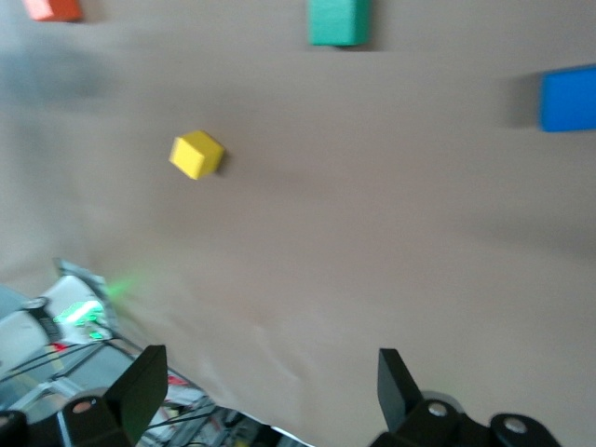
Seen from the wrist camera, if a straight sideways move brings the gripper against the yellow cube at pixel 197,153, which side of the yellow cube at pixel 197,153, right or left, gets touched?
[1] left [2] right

[2]

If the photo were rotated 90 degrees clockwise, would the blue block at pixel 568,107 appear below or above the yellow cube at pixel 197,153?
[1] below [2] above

[1]

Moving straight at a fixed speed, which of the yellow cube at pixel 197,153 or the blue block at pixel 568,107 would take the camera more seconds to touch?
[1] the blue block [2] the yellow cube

[2]

